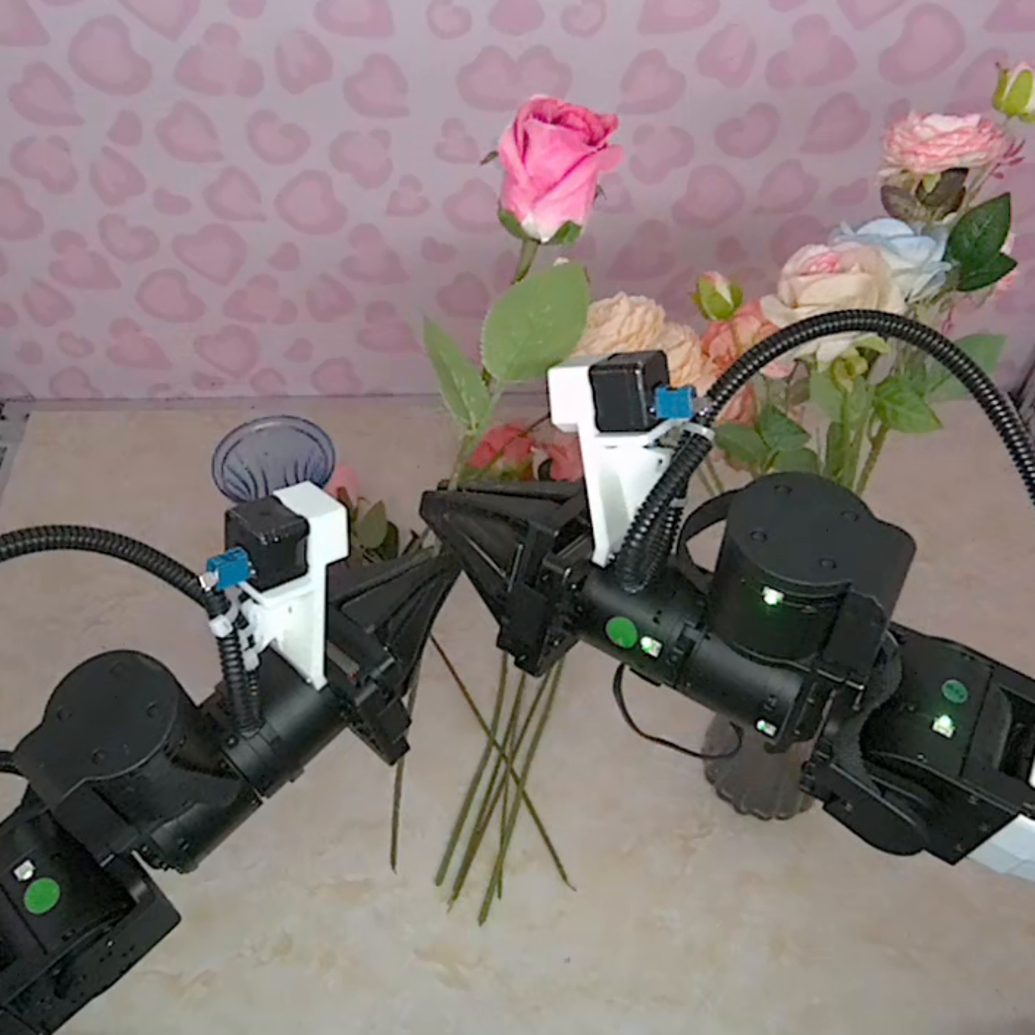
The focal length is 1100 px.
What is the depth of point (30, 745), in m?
0.443
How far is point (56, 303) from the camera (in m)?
1.163
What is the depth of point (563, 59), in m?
0.973
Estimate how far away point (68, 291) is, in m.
1.148
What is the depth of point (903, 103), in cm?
100.1
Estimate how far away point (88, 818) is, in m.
0.445
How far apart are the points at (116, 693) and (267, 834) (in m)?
0.508
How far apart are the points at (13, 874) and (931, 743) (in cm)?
39.3
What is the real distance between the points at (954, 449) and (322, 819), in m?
0.789
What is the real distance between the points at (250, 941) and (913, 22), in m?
0.945
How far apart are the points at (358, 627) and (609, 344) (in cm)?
24.8
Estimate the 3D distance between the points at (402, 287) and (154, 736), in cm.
78.3
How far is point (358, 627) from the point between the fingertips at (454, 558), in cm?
8.0
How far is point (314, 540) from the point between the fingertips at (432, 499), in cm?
9.6
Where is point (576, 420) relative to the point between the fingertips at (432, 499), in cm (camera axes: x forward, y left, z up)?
-8.0, -6.5, 3.5
